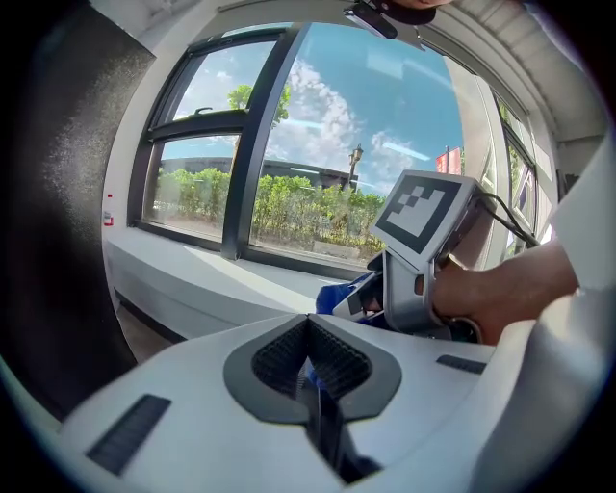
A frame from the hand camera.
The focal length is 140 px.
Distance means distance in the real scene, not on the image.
The Euclidean distance from point column 408, row 289 to point column 334, row 281 measures 0.544 meters.
Point column 222, row 309 lies at roughly 0.364 meters from the camera.
Point column 376, row 313 is at a depth of 0.116 meters.
The depth of point column 330, row 240 is 0.712 meters.
Measured point to point, point column 287, row 290 and point column 403, row 136 are 0.946 meters apart.
